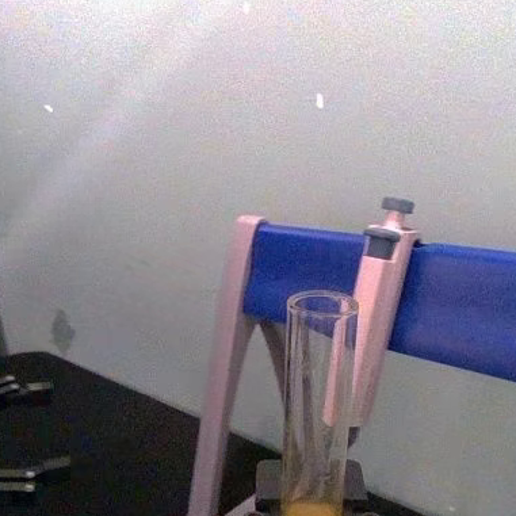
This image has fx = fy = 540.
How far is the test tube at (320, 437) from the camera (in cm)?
12.9
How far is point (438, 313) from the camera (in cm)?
30.6
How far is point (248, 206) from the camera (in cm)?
54.2
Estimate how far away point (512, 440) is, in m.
0.422
